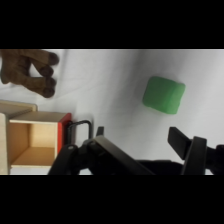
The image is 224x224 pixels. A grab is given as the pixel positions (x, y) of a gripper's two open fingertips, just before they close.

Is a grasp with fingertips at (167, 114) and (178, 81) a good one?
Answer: Yes

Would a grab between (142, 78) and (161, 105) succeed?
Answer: No

